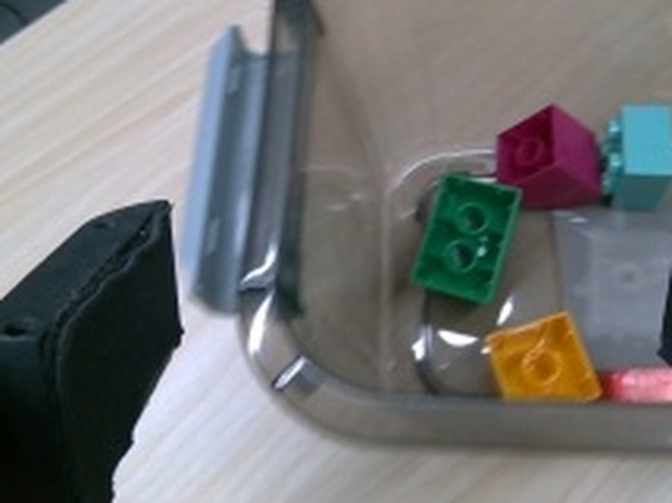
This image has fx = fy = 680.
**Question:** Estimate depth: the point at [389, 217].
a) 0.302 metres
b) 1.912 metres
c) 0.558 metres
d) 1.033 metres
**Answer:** a

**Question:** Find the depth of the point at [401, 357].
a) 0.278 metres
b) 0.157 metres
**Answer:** a

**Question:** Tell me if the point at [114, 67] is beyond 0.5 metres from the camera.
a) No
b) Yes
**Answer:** a

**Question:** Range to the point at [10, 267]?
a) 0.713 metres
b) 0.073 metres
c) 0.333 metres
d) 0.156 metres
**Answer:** c

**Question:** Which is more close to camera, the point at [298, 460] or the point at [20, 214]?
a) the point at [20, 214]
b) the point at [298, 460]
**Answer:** b

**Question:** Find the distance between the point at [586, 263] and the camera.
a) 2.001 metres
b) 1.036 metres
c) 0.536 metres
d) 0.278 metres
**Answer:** d

